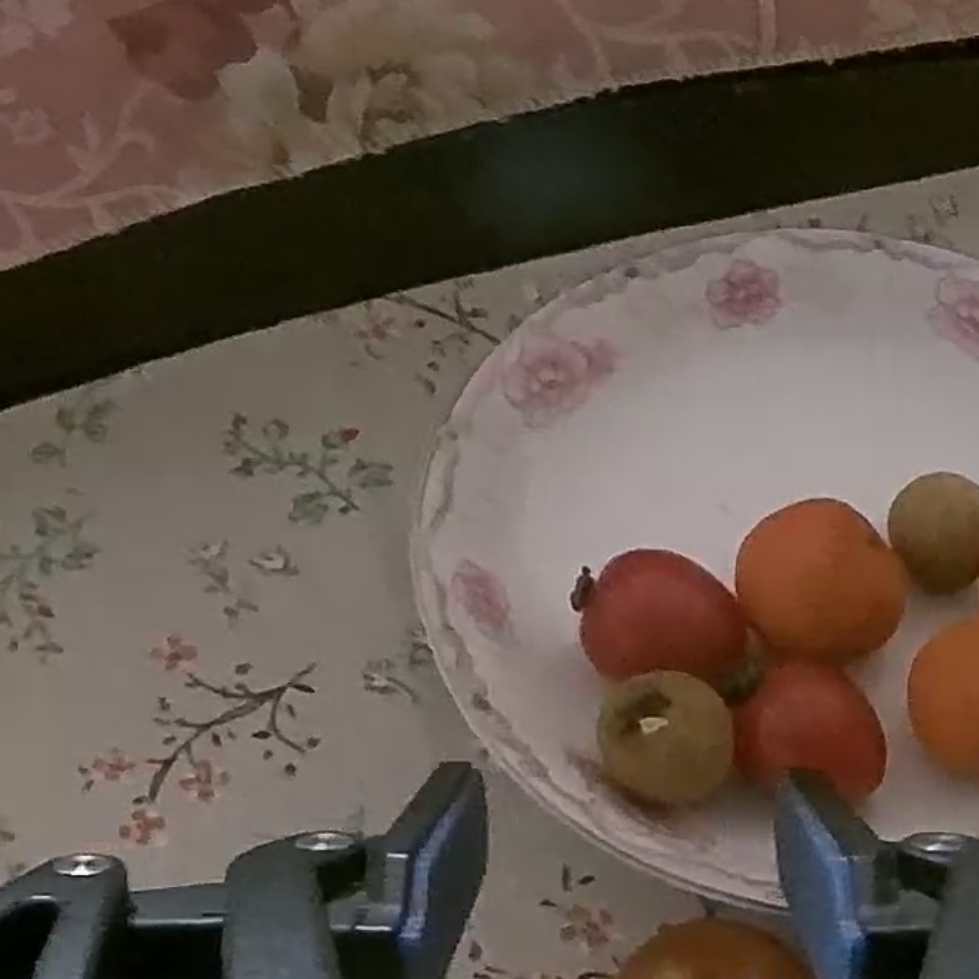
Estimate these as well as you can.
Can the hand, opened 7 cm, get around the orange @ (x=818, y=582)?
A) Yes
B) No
A
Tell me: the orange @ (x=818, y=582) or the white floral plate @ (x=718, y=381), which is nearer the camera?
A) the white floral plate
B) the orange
B
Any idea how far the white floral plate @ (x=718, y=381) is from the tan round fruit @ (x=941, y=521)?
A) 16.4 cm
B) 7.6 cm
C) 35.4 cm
B
